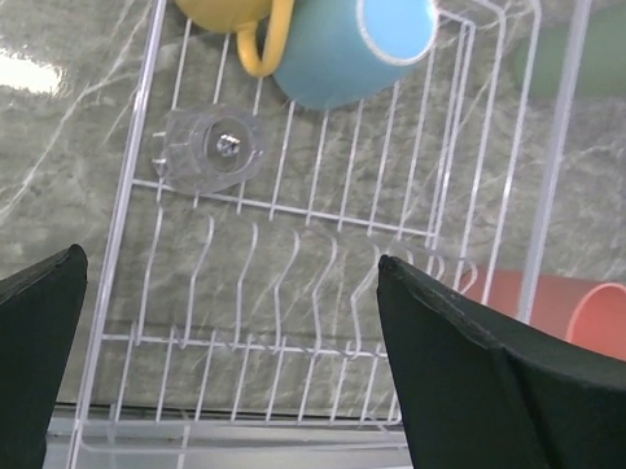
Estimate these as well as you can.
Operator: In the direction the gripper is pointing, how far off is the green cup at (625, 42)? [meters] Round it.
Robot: 0.27
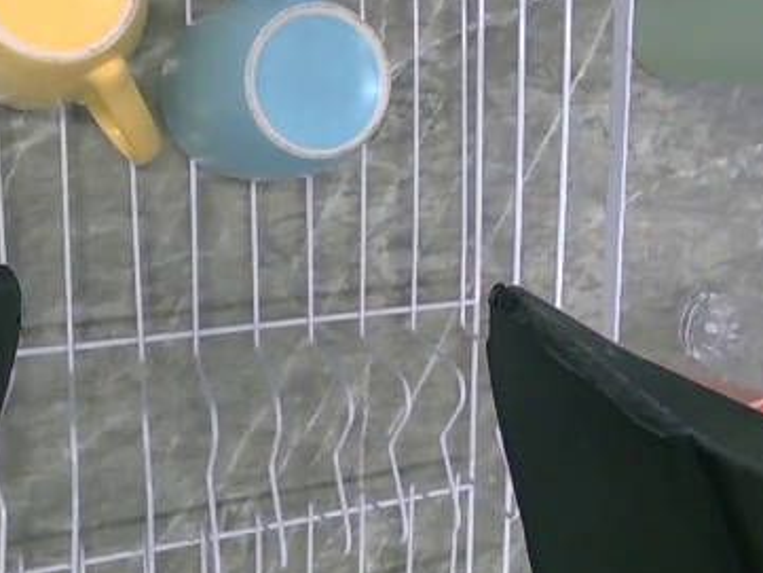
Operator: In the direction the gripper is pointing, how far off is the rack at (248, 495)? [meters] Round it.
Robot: 0.08
